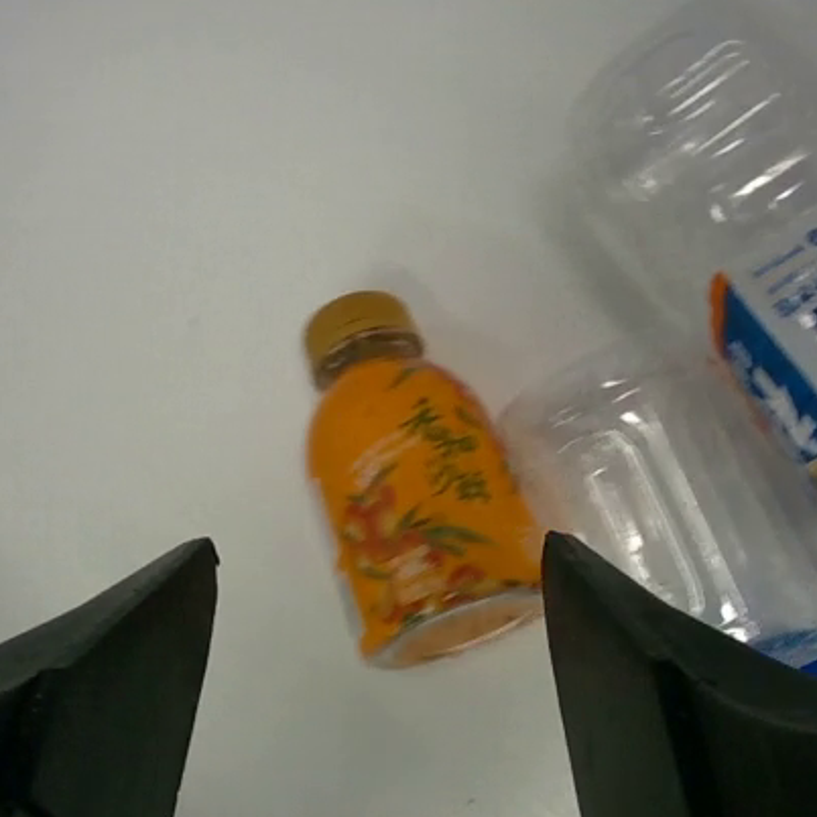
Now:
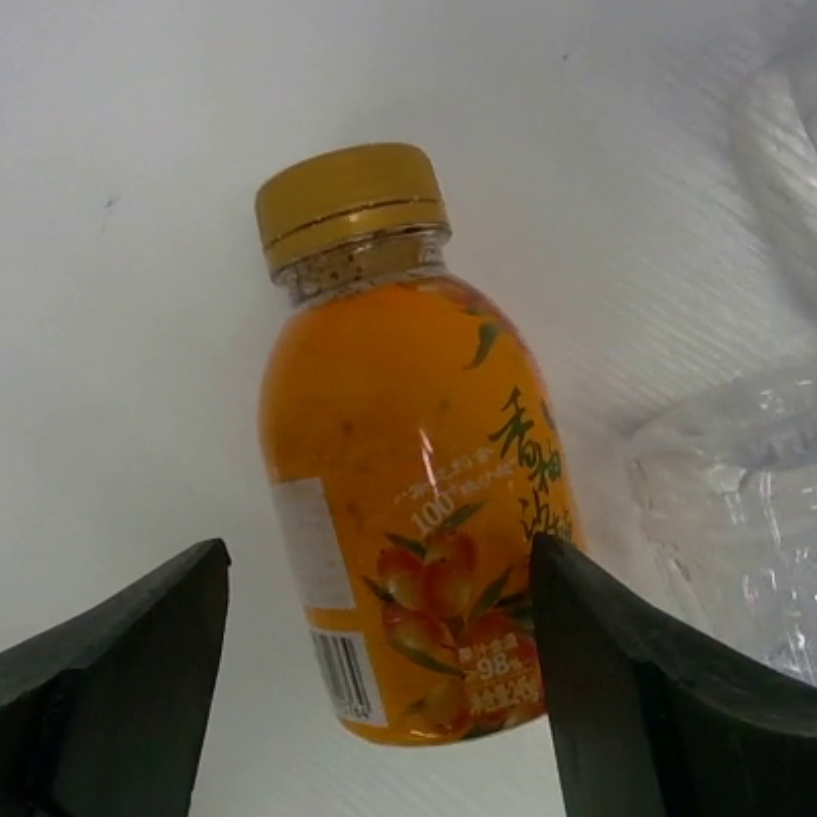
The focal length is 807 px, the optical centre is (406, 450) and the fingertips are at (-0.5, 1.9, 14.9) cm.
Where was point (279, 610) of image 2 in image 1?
[312, 573]
